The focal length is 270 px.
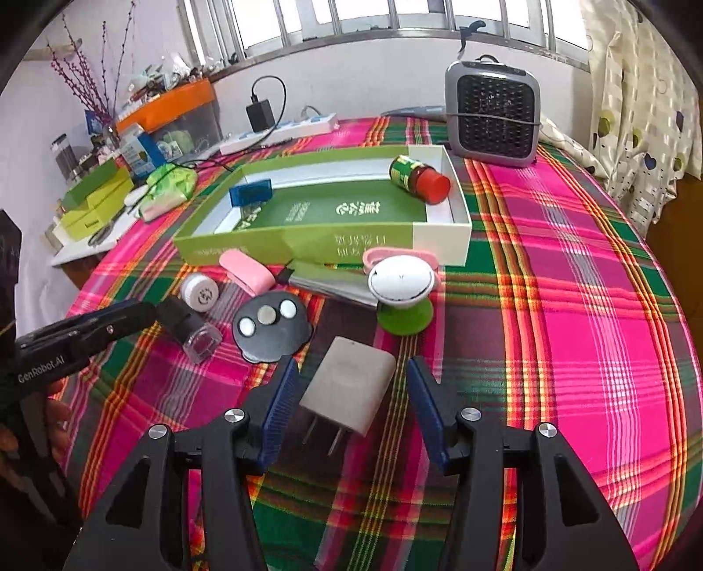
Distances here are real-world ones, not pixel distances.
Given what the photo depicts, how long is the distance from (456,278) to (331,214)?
125mm

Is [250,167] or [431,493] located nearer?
[431,493]

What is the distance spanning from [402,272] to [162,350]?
18.1cm

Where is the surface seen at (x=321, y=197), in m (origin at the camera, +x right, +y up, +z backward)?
(-0.029, 0.098, -0.259)

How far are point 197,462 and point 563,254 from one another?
255 millimetres

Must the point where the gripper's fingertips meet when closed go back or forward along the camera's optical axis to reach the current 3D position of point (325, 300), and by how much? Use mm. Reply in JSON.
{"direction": "forward", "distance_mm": 44}

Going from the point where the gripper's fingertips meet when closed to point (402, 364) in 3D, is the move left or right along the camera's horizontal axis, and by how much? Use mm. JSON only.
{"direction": "right", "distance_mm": 27}

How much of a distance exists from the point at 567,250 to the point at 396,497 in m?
0.216

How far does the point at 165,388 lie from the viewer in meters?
0.146

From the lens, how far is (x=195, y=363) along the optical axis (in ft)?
0.503

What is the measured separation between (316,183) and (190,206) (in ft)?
0.665

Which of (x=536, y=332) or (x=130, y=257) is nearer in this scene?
(x=536, y=332)

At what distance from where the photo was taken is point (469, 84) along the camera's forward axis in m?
0.207

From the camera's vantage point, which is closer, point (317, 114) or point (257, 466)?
point (257, 466)

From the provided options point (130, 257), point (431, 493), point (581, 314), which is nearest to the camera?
point (431, 493)

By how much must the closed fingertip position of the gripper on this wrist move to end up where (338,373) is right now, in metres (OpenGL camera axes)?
(-0.006, 0.001, 0.009)

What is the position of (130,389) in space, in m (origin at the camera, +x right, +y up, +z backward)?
(-0.168, -0.072, -0.147)

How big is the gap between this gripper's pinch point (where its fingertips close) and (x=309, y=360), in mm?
30

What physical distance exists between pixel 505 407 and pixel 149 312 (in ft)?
0.716

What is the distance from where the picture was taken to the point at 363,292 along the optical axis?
0.517 feet

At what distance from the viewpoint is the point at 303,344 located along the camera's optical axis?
0.151 metres

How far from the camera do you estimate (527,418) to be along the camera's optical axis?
0.338ft

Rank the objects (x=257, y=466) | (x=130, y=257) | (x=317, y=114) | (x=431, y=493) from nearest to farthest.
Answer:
(x=257, y=466)
(x=431, y=493)
(x=130, y=257)
(x=317, y=114)

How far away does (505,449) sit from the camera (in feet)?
0.201

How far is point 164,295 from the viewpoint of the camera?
20.9 centimetres

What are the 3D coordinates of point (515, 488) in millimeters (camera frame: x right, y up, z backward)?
(76, -89, -83)

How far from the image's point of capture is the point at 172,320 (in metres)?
0.155
